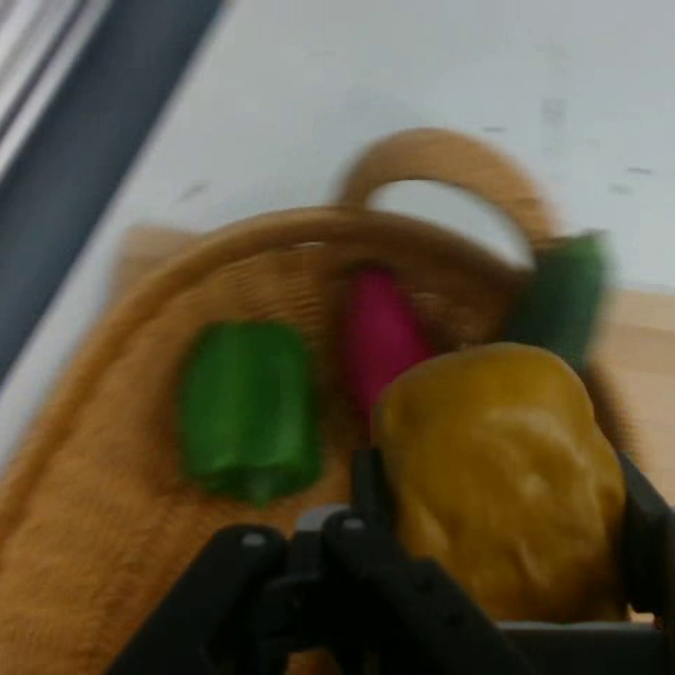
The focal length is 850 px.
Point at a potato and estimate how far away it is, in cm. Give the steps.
Location: (501, 470)
Edges: (388, 482), (623, 482)
Size in the image = 623 - 388 = 235 px
True size ≈ 4.4 cm
Distance from the camera = focal length · true size / size in the image = 850 · 4.4 / 235 = 15.9 cm
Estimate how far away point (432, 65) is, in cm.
51.2
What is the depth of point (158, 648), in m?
0.103
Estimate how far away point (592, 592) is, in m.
0.149
